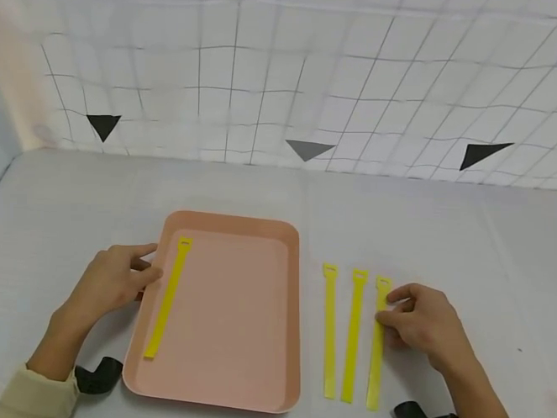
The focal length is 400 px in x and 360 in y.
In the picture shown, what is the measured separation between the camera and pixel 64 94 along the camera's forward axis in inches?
21.77

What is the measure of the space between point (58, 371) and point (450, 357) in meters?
0.37

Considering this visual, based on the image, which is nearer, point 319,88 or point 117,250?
point 117,250

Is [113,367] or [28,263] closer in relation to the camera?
[113,367]

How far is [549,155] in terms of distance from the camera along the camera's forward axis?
2.269ft

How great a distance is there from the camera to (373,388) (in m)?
0.47

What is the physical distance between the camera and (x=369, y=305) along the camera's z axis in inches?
21.12

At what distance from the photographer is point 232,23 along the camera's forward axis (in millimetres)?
476

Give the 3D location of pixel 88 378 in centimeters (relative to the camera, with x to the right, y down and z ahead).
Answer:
(-19.0, 18.8, 36.6)

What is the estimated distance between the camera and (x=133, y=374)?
0.41 meters

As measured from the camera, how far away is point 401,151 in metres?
0.67

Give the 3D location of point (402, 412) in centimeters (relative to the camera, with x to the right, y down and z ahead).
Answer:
(12.9, 23.9, 44.1)

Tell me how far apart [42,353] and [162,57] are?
1.312ft

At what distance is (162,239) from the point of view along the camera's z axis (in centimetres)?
50.7

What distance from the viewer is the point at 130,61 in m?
0.49

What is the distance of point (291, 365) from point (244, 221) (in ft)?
0.71

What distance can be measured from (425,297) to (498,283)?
0.17m

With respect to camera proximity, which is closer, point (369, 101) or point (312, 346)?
point (312, 346)

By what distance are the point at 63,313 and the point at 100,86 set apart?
0.35 metres

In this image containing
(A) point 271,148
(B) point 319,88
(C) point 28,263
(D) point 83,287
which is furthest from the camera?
(A) point 271,148

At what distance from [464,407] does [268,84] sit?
0.46m

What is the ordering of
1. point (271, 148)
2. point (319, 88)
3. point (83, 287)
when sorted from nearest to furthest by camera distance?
point (83, 287)
point (319, 88)
point (271, 148)

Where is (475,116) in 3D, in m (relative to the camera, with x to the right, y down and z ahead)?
(0.269, -0.142, 0.625)
